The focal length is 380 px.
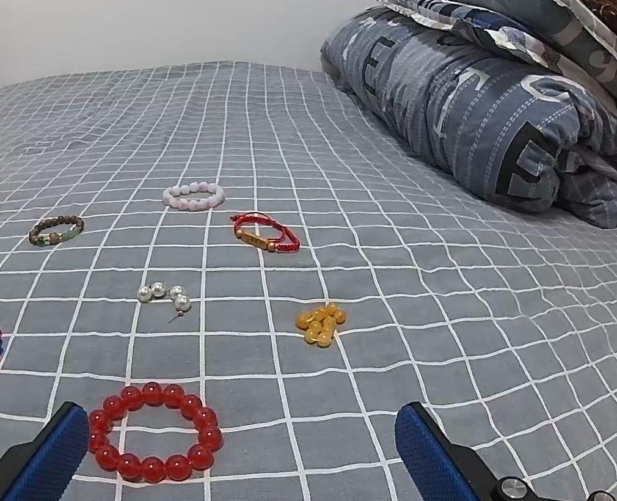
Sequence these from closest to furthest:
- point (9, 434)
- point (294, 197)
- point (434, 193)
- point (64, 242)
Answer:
point (9, 434), point (64, 242), point (294, 197), point (434, 193)

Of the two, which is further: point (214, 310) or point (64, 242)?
point (64, 242)

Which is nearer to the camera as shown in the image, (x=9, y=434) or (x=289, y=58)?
(x=9, y=434)

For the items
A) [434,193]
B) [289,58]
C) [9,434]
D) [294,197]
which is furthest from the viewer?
[289,58]

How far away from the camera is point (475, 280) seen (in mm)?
344

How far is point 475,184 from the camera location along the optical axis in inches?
22.73

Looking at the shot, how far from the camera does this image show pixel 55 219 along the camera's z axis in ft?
1.114

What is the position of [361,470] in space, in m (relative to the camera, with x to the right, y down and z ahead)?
(0.032, 0.115, 0.175)

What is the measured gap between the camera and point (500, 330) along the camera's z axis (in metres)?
0.289

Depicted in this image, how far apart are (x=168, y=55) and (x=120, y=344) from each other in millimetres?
1131

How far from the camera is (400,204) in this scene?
1.522ft

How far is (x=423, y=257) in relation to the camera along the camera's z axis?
36.4 centimetres

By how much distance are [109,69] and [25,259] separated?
103.8cm

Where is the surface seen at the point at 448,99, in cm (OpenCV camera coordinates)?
(24.0, -25.6, 56.9)

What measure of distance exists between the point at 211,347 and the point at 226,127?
0.588 metres

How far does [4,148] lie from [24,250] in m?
0.502

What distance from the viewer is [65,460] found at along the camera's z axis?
73 mm

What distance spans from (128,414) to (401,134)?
772mm

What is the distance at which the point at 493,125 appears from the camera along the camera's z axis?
0.484m

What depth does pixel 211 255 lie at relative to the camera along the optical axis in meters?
0.321

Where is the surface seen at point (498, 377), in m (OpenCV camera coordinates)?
(0.146, 0.088, 0.246)

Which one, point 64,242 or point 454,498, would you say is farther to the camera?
point 64,242

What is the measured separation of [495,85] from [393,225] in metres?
0.312
